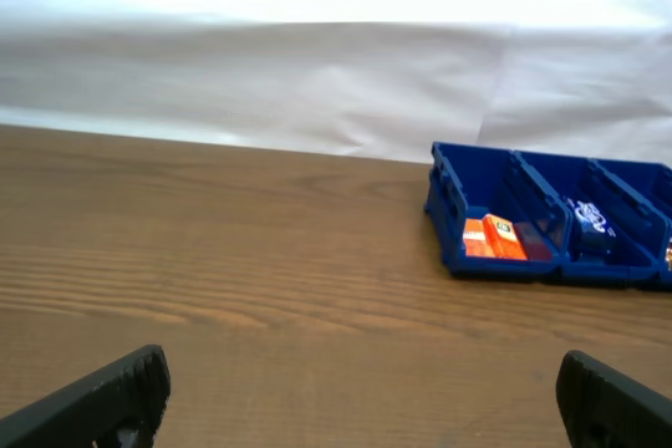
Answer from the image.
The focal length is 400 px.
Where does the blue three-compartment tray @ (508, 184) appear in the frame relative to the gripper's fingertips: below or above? Above.
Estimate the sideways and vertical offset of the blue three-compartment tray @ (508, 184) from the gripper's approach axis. Right by 15.2 centimetres, down by 9.1 centimetres.
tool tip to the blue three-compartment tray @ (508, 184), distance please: 41.4 centimetres.
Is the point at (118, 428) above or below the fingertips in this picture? Below.
